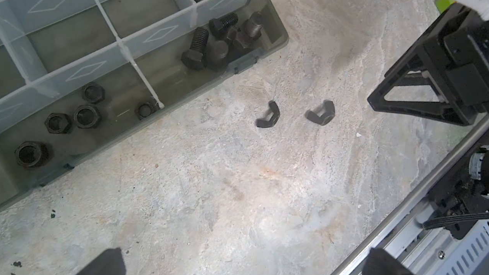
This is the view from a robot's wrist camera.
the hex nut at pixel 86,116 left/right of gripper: left
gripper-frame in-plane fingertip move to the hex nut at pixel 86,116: left 15.5 cm, then down 3.0 cm
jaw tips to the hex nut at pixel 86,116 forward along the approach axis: 15.7 cm
